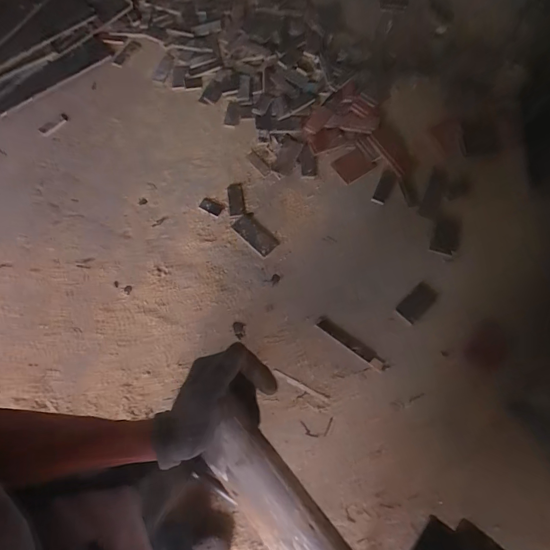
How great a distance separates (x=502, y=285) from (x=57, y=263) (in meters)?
1.876

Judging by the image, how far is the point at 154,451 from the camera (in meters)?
0.350

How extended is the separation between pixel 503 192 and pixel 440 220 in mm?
357

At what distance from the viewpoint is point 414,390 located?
1.442 m

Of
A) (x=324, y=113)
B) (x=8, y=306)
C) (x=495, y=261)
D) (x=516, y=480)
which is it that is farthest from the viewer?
(x=324, y=113)

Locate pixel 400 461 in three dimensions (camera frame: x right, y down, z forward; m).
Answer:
(0.448, 0.672, 1.351)

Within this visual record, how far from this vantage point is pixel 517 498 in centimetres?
132.1

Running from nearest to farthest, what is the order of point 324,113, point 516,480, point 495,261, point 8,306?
point 516,480 → point 8,306 → point 495,261 → point 324,113

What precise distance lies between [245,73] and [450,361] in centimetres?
163.3

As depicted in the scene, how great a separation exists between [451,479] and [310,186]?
130.5 centimetres

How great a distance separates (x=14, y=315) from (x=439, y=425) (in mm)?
1761

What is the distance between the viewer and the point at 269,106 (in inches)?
73.90

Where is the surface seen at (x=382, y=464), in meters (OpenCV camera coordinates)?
(0.382, 0.681, 1.340)

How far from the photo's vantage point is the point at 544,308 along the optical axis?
1506 mm

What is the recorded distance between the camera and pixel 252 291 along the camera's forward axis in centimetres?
157.5

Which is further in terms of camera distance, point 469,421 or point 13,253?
point 13,253

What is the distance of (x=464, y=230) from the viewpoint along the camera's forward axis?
177.3 cm

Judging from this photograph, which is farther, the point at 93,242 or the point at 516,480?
the point at 93,242

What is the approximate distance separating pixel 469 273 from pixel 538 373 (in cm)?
45.8

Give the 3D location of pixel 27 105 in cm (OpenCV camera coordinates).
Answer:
(-129.7, -88.3, 191.3)

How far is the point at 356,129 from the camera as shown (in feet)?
6.177

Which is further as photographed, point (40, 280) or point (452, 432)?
point (40, 280)

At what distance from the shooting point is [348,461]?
52.65 inches
